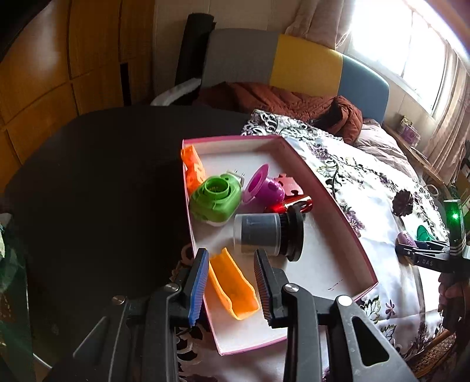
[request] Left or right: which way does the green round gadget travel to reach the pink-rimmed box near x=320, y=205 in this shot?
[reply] right
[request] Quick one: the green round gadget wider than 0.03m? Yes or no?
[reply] yes
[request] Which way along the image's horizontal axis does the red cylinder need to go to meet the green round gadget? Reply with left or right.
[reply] left
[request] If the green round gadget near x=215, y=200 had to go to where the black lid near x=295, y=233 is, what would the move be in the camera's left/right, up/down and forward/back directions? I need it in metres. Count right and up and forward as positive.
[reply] (+0.079, -0.032, -0.031)
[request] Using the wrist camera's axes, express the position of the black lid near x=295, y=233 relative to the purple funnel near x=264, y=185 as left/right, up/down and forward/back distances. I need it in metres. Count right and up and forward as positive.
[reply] (+0.021, -0.051, -0.053)
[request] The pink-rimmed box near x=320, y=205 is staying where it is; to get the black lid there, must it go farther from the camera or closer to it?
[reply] farther
